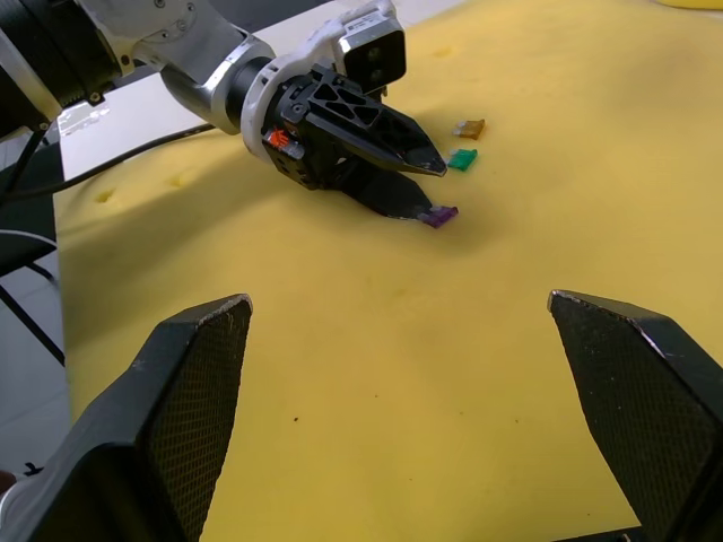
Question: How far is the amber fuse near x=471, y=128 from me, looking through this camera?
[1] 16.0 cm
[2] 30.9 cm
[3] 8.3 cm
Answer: [2]

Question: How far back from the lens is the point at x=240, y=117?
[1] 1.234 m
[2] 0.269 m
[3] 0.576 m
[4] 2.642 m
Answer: [2]

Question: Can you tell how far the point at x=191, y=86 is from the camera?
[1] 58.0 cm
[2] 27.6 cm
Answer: [2]

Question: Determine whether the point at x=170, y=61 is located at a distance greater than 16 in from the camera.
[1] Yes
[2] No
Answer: [2]

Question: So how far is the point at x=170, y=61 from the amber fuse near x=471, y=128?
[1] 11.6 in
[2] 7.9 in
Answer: [2]

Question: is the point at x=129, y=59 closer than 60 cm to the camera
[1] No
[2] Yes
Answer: [2]

